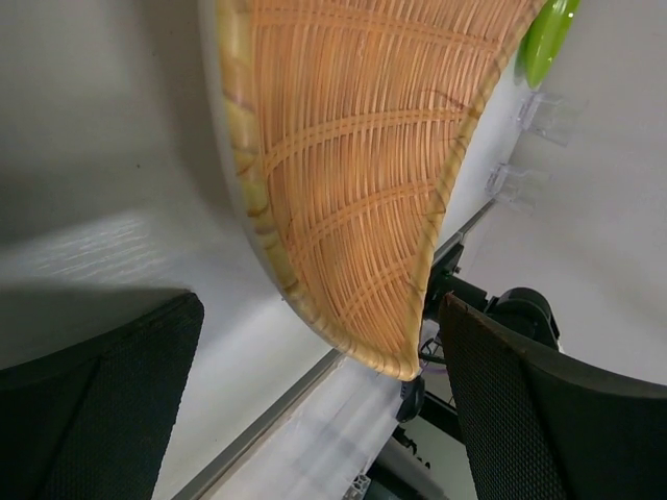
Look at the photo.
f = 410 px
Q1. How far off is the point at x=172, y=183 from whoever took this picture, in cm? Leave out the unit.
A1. 11.3

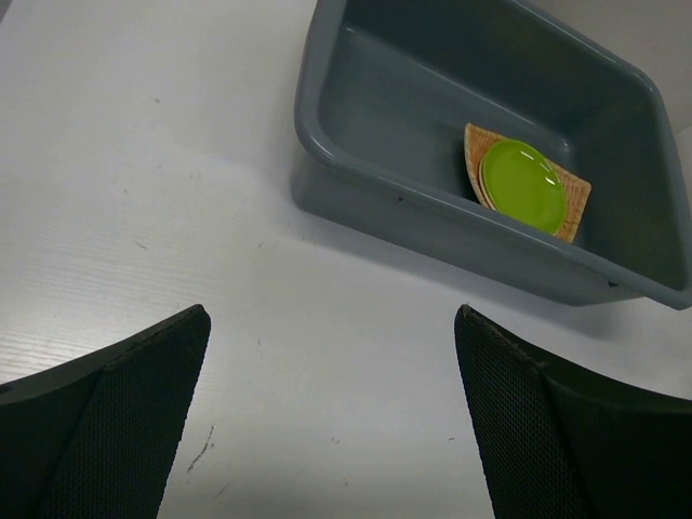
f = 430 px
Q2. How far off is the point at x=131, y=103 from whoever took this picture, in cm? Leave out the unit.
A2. 43.9

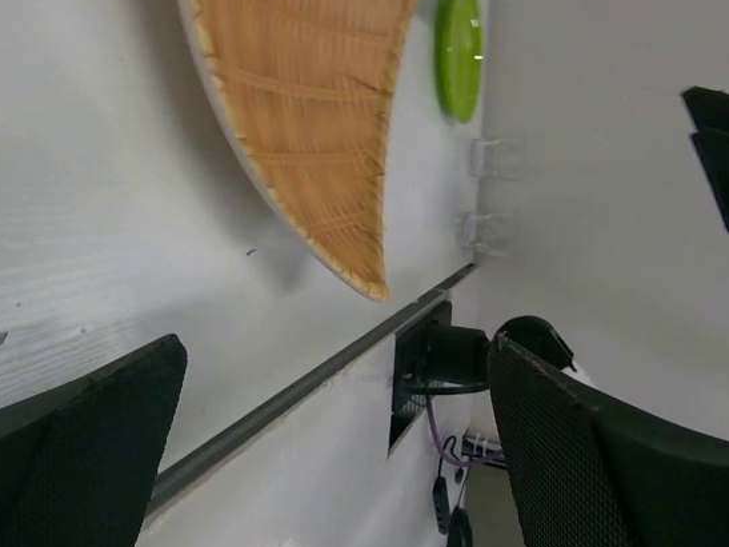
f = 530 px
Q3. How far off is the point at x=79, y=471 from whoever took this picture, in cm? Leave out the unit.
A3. 9.0

